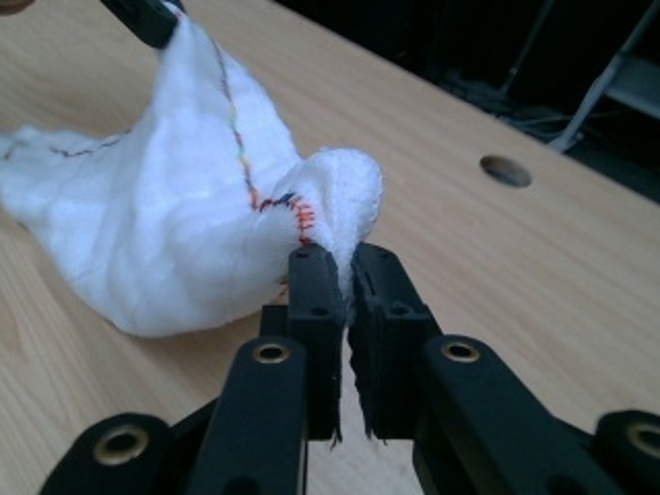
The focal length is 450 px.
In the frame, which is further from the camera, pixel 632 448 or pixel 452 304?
pixel 452 304

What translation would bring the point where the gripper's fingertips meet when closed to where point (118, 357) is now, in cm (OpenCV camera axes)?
(-11.1, 5.1, 11.2)

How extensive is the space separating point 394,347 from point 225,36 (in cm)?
53.0

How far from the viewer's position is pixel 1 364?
20.9 cm

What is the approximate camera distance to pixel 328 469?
0.211 m

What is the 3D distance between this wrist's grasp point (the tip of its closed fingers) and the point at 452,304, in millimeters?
205

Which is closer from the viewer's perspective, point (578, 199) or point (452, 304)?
point (452, 304)

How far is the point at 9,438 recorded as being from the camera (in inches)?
7.42

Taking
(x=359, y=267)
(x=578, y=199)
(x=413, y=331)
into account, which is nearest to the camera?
(x=413, y=331)

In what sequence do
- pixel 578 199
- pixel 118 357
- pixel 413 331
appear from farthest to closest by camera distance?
pixel 578 199
pixel 118 357
pixel 413 331

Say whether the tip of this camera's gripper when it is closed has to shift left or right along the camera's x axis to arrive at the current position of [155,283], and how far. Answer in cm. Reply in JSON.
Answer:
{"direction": "left", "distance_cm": 7.6}

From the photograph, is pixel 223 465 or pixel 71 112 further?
pixel 71 112

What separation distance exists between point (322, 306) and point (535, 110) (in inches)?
92.67

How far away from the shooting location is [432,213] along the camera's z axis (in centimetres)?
36.3

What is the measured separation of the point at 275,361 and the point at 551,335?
0.918 feet

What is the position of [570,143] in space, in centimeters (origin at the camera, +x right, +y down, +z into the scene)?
(98.4, -42.9, 189.9)

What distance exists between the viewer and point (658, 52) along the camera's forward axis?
1.755 m

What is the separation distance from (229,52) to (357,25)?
1.089m

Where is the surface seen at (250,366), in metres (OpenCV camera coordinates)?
(-0.012, 0.018, 0.067)

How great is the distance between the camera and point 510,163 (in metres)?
0.444

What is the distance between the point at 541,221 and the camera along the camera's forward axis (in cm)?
38.6

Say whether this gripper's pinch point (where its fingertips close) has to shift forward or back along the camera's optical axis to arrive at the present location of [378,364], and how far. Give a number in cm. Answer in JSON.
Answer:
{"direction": "back", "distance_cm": 3.4}

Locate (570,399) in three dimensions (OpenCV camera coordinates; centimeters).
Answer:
(13.9, 8.8, 26.8)

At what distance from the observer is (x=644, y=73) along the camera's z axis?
1.726 meters

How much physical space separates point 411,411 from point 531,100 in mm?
2397

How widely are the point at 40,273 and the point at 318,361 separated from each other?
238 mm

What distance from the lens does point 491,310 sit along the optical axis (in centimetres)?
30.4
